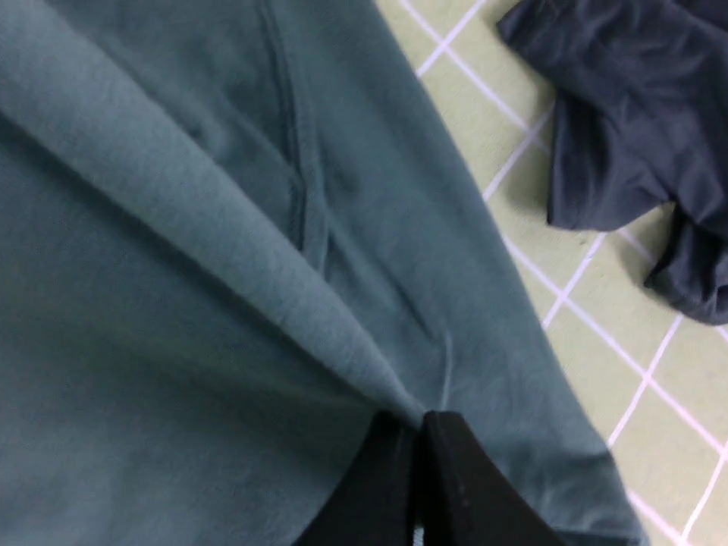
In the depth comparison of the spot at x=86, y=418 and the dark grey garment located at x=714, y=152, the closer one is the spot at x=86, y=418.
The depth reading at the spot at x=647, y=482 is two hundred fifty-eight millimetres.
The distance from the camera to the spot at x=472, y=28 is two hundred sixty millimetres.
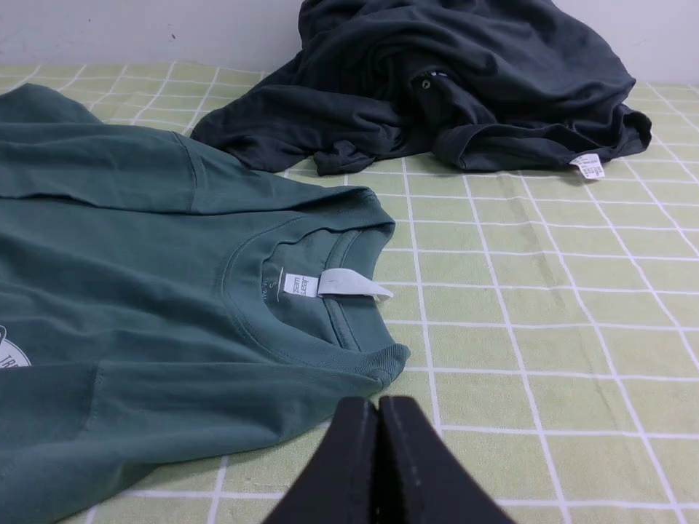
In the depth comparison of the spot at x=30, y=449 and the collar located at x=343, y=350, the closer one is the spot at x=30, y=449.
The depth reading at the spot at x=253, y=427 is two hundred ninety-nine millimetres.
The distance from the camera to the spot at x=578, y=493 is two hundred eighty millimetres.
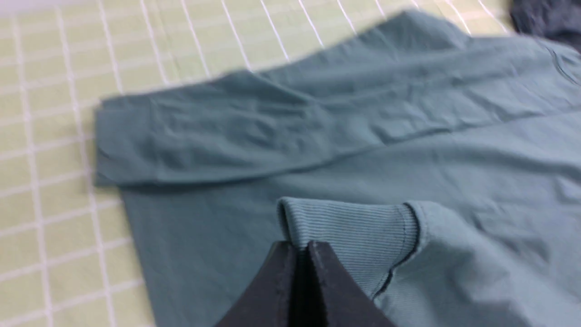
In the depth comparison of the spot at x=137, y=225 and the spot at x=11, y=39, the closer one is the spot at x=137, y=225.
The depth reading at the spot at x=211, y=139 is four hundred twenty-eight millimetres.
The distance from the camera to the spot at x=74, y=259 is three hundred sixty-three millimetres.
